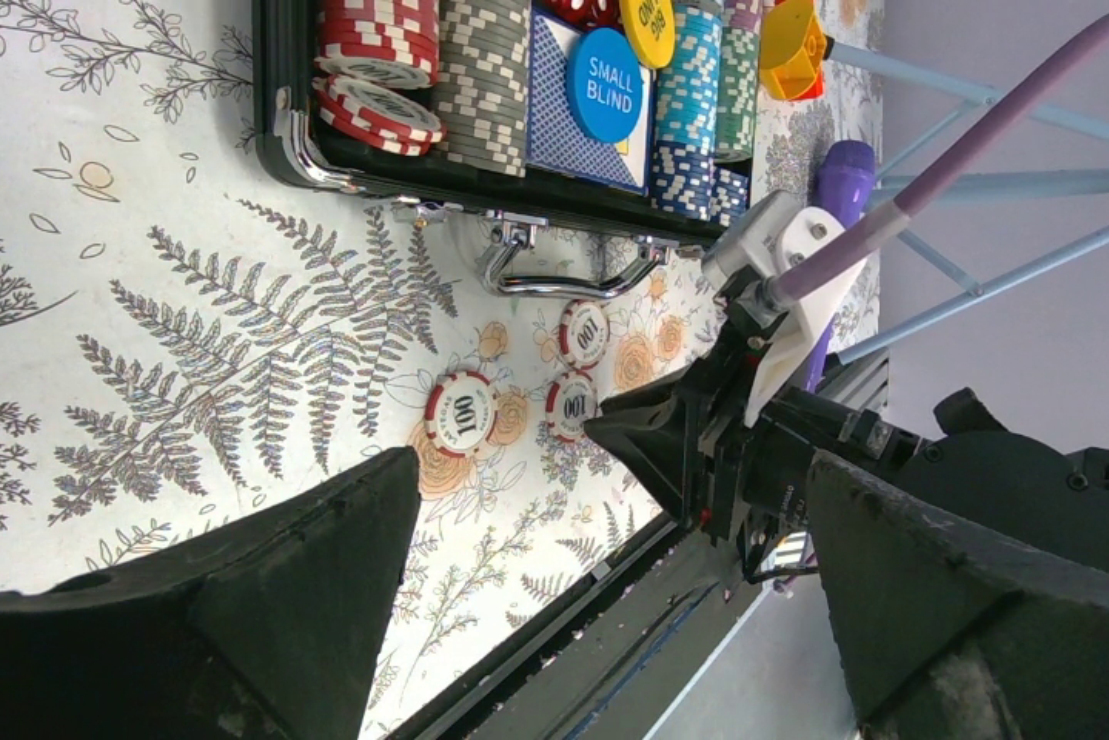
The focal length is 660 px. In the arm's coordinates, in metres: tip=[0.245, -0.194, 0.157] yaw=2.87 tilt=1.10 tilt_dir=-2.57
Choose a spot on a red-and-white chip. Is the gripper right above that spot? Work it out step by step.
Red-and-white chip: pixel (456, 415)
Going straight down, the gripper lands at: (283, 392)
Offset right in the image ≈ 0.076 m
Offset up in the image ≈ -0.019 m
Image right, in the arm's axes = (cos(yaw), sin(yaw)) = (cos(2.87), sin(2.87)) = (-0.963, 0.268)
Image up, in the arm's axes = (-sin(yaw), cos(yaw)) = (-0.268, -0.963)
Move = offset right × image right + offset up × image up = 0.076 × (-0.963, 0.268) + (-0.019) × (-0.268, -0.963) = (-0.068, 0.039) m
Target = tip + move = (0.245, -0.194) + (-0.068, 0.039) = (0.177, -0.155) m
Distance to move = √((-0.068)² + 0.039²) = 0.078 m
Lined up (within 0.02 m)? 0.078 ≥ 0.02, so no
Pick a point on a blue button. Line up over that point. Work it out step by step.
Blue button: pixel (606, 85)
Going straight down, the gripper lands at: (283, 392)
Offset right in the image ≈ 0.140 m
Offset up in the image ≈ 0.130 m
Image right, in the arm's axes = (cos(yaw), sin(yaw)) = (cos(2.87), sin(2.87)) = (-0.963, 0.268)
Image up, in the arm's axes = (-sin(yaw), cos(yaw)) = (-0.268, -0.963)
Move = offset right × image right + offset up × image up = 0.140 × (-0.963, 0.268) + 0.130 × (-0.268, -0.963) = (-0.170, -0.088) m
Target = tip + move = (0.245, -0.194) + (-0.170, -0.088) = (0.075, -0.282) m
Distance to move = √((-0.170)² + (-0.088)²) = 0.191 m
Lined up before the move (within 0.02 m)? 0.191 ≥ 0.02, so no
